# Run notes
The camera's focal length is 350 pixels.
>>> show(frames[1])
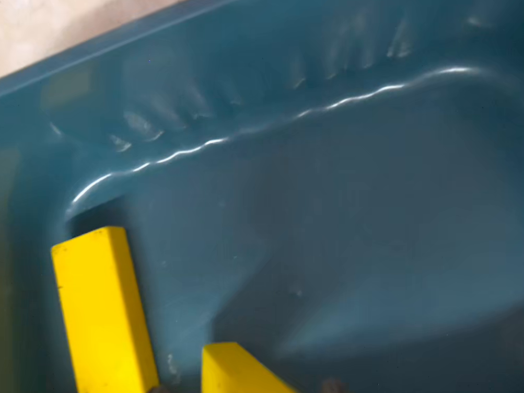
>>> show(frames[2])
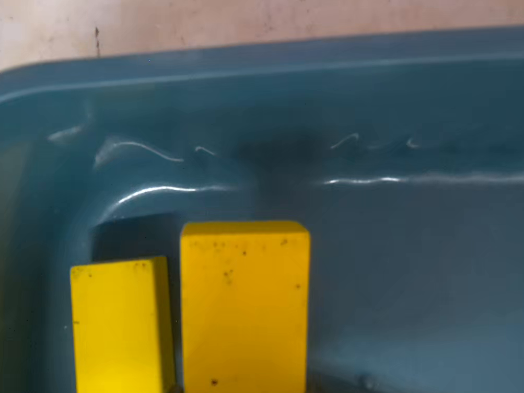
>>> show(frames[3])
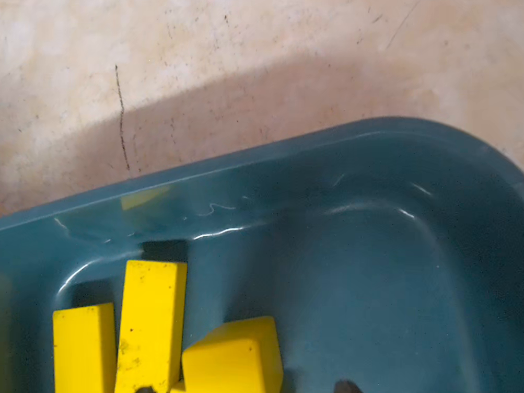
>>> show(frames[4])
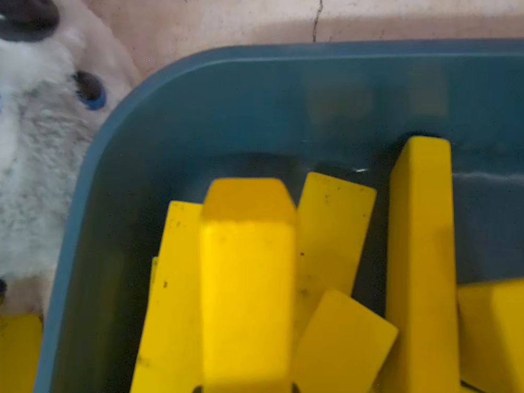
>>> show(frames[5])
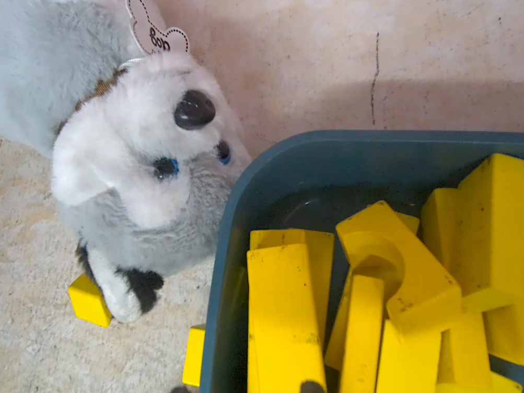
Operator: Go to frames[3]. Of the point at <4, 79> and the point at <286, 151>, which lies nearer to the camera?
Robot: Weighing the point at <4, 79> against the point at <286, 151> for camera distance, the nearer is the point at <286, 151>.
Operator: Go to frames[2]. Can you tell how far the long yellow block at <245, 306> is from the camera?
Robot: The long yellow block at <245, 306> appears at a camera distance of 3.0in.
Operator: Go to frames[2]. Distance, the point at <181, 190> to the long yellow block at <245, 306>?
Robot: The straight-line distance between the point at <181, 190> and the long yellow block at <245, 306> is 2.4in.
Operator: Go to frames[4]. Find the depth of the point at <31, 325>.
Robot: Relative to the camera, the point at <31, 325> sits at a depth of 6.2in.
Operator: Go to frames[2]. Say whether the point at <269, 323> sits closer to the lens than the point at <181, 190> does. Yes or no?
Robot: yes
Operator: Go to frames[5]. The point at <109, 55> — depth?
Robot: The point at <109, 55> appears at a camera distance of 7.2in.
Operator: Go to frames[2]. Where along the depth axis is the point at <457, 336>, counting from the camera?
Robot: From the lens, the point at <457, 336> is about 4.7in away.
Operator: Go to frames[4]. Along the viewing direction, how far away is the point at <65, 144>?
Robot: The z-distance from the camera to the point at <65, 144> is 4.5in.
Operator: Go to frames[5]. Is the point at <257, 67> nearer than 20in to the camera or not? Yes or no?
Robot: yes
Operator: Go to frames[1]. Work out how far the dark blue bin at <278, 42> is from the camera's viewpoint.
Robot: The dark blue bin at <278, 42> sits 4.7in from the camera.
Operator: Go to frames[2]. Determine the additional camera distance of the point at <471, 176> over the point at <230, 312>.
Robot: The depth of the point at <471, 176> exceeds that of the point at <230, 312> by 1.9in.
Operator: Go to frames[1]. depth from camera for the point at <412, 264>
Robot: Measured from the camera, the point at <412, 264> is 5.4in away.
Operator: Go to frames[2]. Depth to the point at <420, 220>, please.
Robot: Seen from the camera, the point at <420, 220> lies at a depth of 4.9in.
